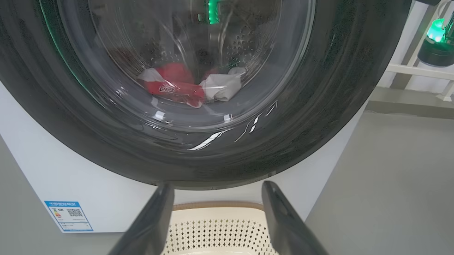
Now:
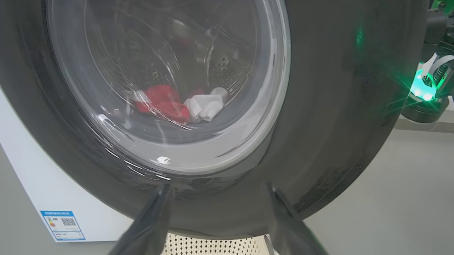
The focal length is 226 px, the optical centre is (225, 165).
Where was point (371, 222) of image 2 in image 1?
[391, 215]
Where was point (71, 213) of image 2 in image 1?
[77, 204]
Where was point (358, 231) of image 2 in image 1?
[378, 225]
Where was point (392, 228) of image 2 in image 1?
[413, 223]
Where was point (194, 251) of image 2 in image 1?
[206, 244]
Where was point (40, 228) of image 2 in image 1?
[46, 218]
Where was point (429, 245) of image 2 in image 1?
[451, 241]
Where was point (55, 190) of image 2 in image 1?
[60, 179]
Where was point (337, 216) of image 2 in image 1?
[356, 208]
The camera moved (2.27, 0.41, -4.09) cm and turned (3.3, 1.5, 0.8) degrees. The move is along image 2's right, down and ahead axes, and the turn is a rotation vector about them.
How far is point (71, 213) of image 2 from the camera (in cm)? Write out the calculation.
In image 1: (77, 204)
Lens distortion: small
Corrected for the turn = (77, 204) rotated by (-3.3, -1.5, -0.8) degrees = (67, 221)
Disparity in y = 221 − 213 = 8 px, too small to triangulate
Depth by eye ≈ 46.6 cm
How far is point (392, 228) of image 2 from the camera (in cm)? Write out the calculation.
In image 1: (413, 223)
Lens distortion: too large to triangulate
Depth by eye ≈ 75.7 cm
